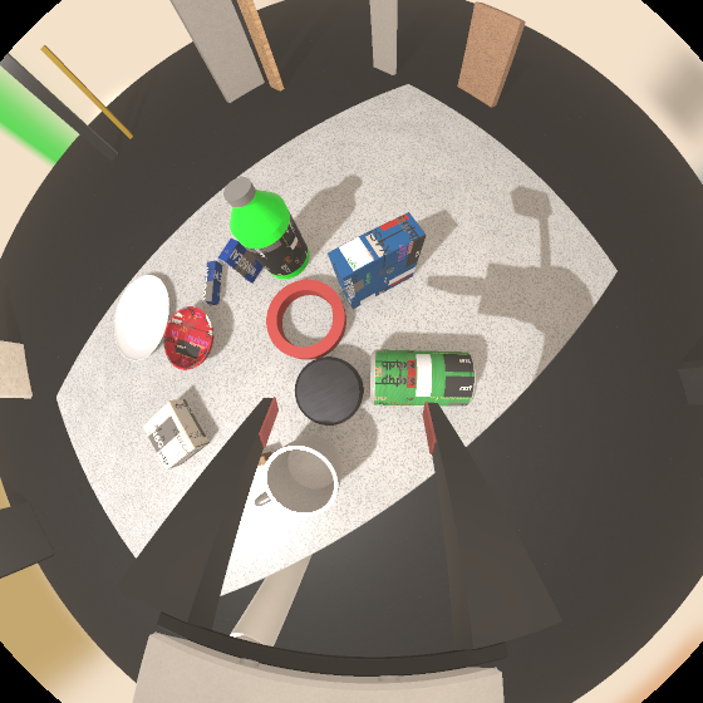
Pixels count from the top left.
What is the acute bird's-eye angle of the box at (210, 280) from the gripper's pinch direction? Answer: 87 degrees
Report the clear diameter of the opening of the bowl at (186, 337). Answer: 89mm
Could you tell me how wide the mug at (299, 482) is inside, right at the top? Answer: 79mm
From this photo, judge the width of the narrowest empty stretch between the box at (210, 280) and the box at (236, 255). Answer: 44mm
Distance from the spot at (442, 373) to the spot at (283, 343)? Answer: 201mm
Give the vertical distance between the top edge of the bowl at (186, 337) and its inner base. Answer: 28mm
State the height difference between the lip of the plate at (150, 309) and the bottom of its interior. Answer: 10mm
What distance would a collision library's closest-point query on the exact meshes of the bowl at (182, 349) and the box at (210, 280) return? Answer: 13mm
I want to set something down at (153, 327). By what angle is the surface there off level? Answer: 1 degree
